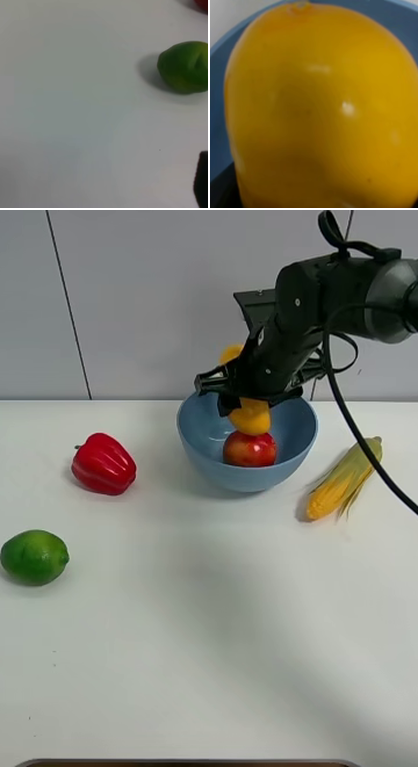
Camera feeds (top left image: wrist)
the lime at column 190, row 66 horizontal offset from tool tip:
14 centimeters to the right
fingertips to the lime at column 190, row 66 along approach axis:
18 centimeters
